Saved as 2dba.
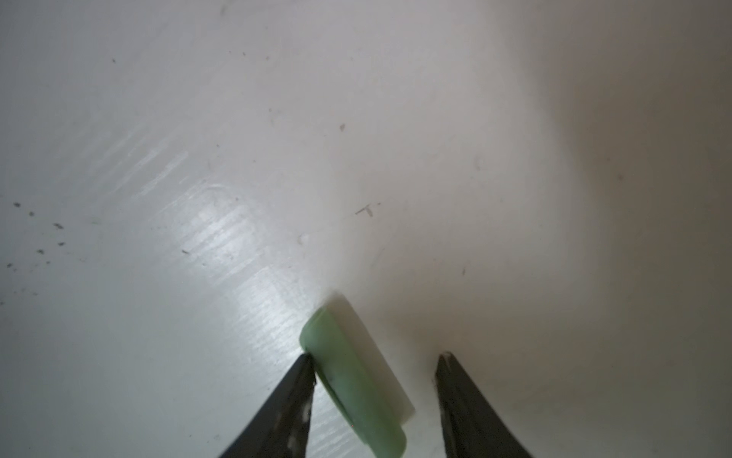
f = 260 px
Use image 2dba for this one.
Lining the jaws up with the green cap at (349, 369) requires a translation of 0.009 m left and 0.001 m down.
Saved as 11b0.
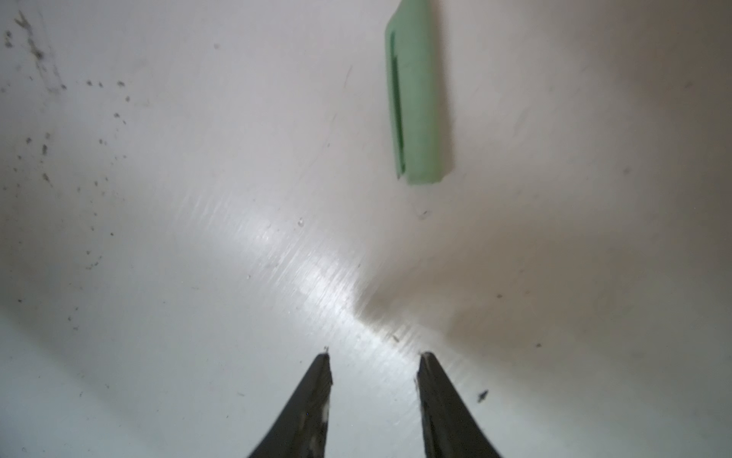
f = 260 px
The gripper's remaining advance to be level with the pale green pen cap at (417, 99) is 0.039 m.
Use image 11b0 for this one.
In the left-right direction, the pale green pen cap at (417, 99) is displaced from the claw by 0.017 m right.
